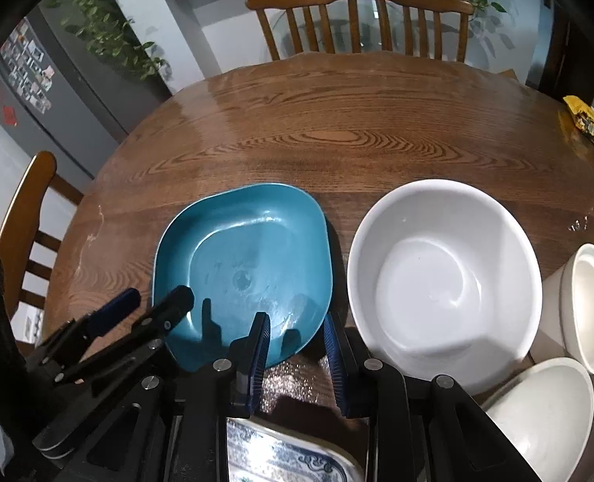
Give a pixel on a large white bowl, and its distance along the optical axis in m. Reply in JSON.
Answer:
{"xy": [444, 282], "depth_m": 0.137}

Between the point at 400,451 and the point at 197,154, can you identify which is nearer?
the point at 400,451

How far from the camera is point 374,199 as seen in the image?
0.183 m

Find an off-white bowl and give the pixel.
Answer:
[542, 420]

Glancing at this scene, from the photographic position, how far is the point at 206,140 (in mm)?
271

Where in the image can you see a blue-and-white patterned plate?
[283,467]

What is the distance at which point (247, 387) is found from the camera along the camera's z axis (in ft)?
0.221

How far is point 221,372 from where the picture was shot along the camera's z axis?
70mm

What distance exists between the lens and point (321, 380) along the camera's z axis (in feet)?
0.433

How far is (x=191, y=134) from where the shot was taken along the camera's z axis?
0.289m

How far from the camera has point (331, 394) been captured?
12.7cm

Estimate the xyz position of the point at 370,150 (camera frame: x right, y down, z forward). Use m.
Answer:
(0.068, -0.085, 0.208)

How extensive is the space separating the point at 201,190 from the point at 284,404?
20.5cm

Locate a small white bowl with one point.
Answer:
(586, 306)

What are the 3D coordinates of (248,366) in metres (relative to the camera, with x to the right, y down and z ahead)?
(-0.017, 0.044, 0.077)

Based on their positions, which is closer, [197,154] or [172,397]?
[172,397]

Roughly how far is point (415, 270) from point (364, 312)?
6.1 centimetres

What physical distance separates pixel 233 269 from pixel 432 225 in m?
0.141

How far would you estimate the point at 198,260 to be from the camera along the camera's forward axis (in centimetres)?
18.1

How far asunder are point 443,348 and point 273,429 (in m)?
0.115

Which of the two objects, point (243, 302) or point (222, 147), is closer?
point (243, 302)
